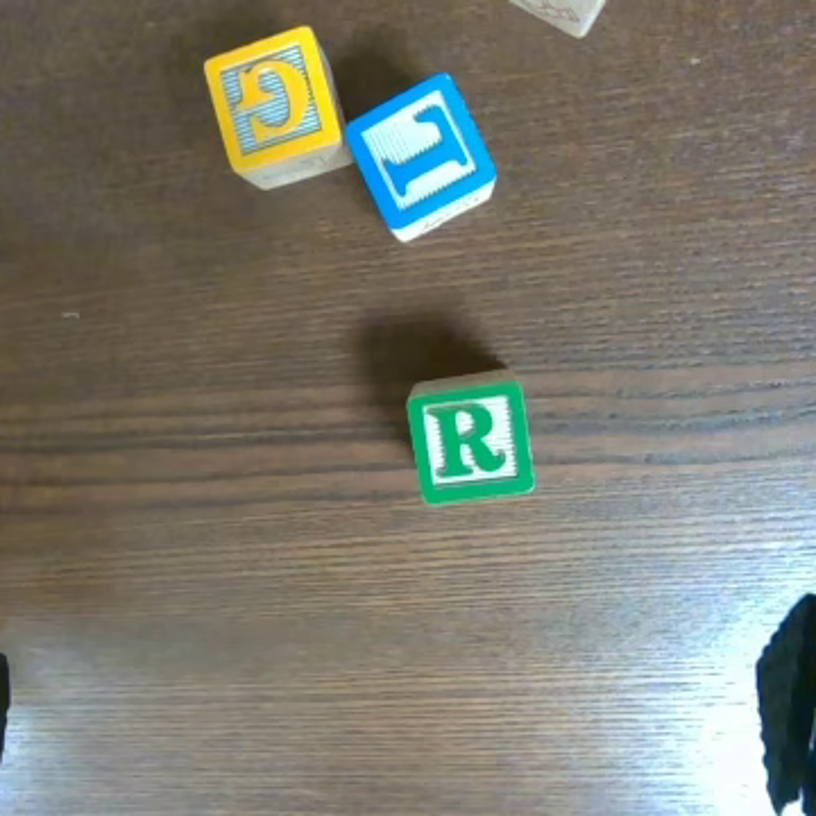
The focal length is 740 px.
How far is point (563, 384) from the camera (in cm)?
22.0
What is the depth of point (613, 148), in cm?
20.9
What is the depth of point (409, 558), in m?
0.234
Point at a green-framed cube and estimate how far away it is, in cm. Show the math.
Position in the image: (470, 409)
Opposite edges: (462, 379), (480, 500)
Apparent span = sqrt((480 - 462)**2 + (500 - 379)**2) = 122 px
Real span ~ 3.3 cm
Distance from the camera = focal length * real span / apparent span = 740 * 3.3 / 122 = 20.0 cm
